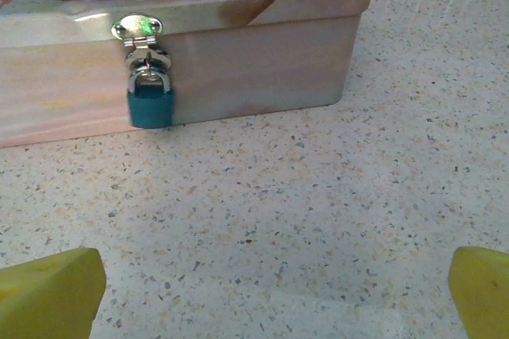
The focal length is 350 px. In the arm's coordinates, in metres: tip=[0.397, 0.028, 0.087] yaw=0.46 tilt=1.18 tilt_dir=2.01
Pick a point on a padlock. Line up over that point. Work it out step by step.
Padlock: pixel (150, 106)
Going straight down, the gripper lands at: (268, 331)
Error right in the picture: about -0.065 m
Error up in the picture: about 0.101 m
Picture right, in the arm's axes = (cos(yaw), sin(yaw)) = (cos(0.46), sin(0.46)) = (0.896, 0.444)
Picture up, in the arm's axes = (-sin(yaw), cos(yaw)) = (-0.444, 0.896)
Move = error right * picture right + error up * picture up = -0.065 * (0.896, 0.444) + 0.101 * (-0.444, 0.896) = (-0.103, 0.062) m
Target = tip + move = (0.397, 0.028) + (-0.103, 0.062) = (0.294, 0.090) m
Length of the move = sqrt((-0.103)^2 + 0.062^2) = 0.120 m
Lined up before the move (within 0.02 m)? 0.120 >= 0.02, so no
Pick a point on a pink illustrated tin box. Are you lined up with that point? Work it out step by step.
Pink illustrated tin box: pixel (251, 70)
Going straight down, the gripper lands at: (268, 331)
Error right in the picture: about -0.011 m
Error up in the picture: about 0.125 m
Picture right, in the arm's axes = (cos(yaw), sin(yaw)) = (cos(0.46), sin(0.46)) = (0.896, 0.444)
Picture up, in the arm's axes = (-sin(yaw), cos(yaw)) = (-0.444, 0.896)
Move = error right * picture right + error up * picture up = -0.011 * (0.896, 0.444) + 0.125 * (-0.444, 0.896) = (-0.065, 0.107) m
Target = tip + move = (0.397, 0.028) + (-0.065, 0.107) = (0.332, 0.135) m
Length of the move = sqrt((-0.065)^2 + 0.107^2) = 0.125 m
Lined up (within 0.02 m)? 0.125 >= 0.02, so no
